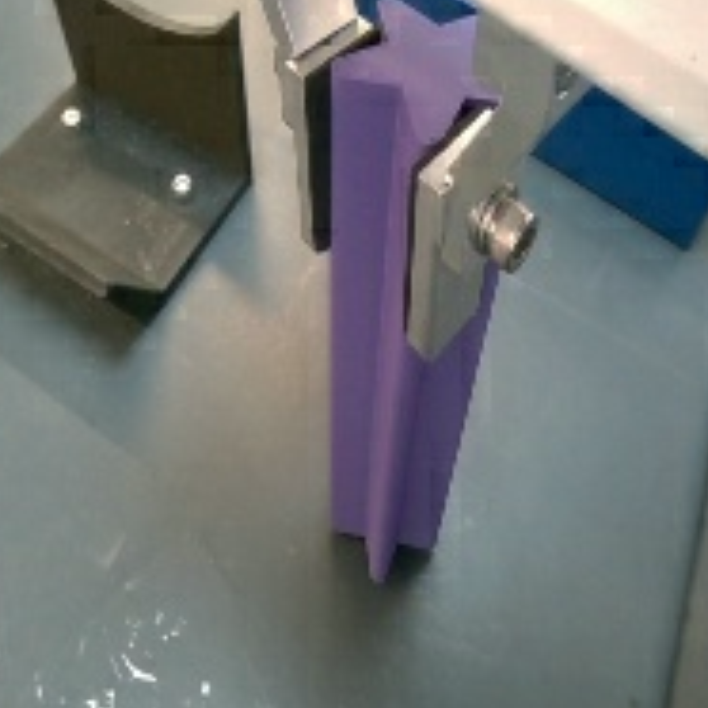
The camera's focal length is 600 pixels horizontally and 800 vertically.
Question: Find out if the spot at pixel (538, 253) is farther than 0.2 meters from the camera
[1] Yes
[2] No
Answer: 1

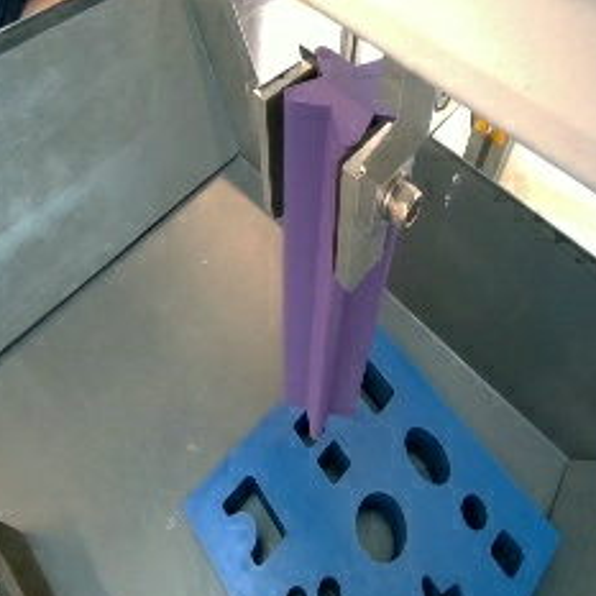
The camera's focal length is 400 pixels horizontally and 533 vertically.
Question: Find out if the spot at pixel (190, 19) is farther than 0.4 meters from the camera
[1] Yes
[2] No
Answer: 1

